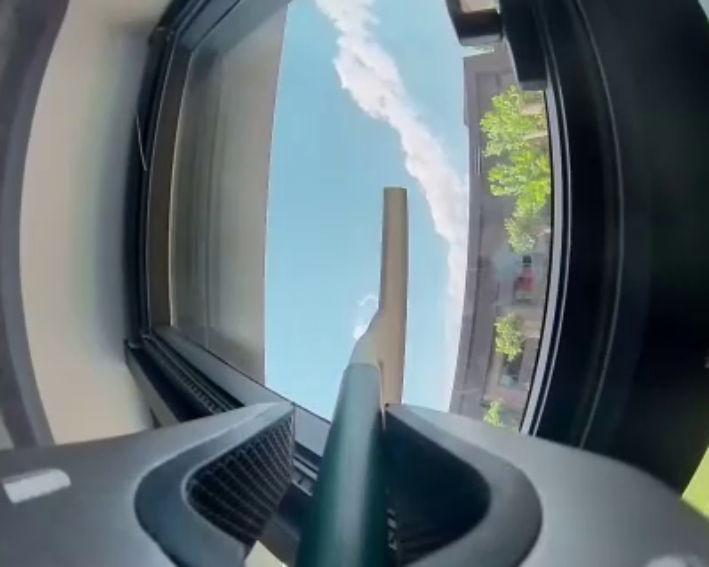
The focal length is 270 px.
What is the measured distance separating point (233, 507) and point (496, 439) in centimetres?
8.6

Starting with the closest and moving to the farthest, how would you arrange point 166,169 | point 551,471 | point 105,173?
point 551,471 → point 105,173 → point 166,169

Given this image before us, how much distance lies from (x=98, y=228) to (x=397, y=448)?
2.290 feet

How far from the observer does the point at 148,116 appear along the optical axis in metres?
0.479

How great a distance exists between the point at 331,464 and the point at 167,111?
77.1 cm

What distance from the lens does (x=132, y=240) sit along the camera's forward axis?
0.533 meters

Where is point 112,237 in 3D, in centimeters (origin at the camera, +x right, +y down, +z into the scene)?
(-55.6, -10.5, 48.8)

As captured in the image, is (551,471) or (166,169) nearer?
(551,471)

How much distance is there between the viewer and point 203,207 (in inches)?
20.19

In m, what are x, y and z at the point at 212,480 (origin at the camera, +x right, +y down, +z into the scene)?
(-0.040, 0.057, 0.062)

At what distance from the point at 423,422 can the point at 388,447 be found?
23 mm

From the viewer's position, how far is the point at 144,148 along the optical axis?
488mm

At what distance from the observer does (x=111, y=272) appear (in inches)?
19.45

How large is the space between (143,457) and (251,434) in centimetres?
3.5

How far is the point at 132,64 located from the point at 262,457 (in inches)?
29.01

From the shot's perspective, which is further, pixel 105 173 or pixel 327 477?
pixel 105 173

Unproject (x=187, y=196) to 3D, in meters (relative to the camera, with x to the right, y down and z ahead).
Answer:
(-0.377, -0.197, 0.534)

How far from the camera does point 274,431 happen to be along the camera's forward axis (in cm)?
9.5

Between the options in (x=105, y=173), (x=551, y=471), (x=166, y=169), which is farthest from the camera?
(x=166, y=169)

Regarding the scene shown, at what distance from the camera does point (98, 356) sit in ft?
1.482

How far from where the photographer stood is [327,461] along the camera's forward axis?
0.087m

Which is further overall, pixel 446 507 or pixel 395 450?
pixel 395 450

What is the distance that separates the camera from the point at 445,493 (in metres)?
0.065
